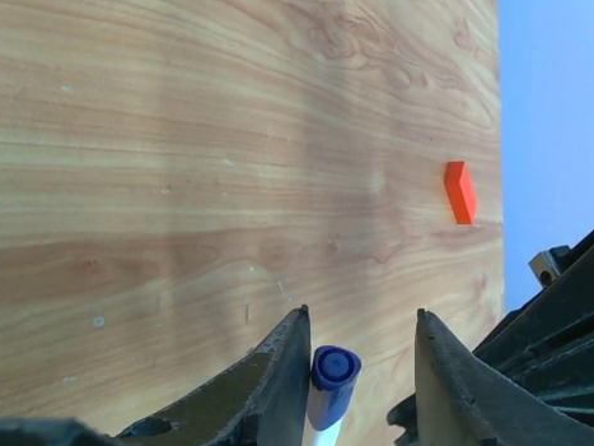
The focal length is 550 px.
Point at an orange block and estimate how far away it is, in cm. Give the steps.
Position in the image: (458, 176)
Edges: (452, 162), (470, 223)
Size in pixels = sqrt((470 - 452)^2 + (223 - 162)^2) = 64 px
True size ≈ 5.4 cm
Distance = focal length * true size / size in pixels = 550 * 5.4 / 64 = 46.4 cm
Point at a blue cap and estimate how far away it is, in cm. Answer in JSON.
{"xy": [333, 371], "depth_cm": 14.4}
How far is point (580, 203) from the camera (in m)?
0.649
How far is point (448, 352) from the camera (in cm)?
11.1
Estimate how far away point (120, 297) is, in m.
0.155
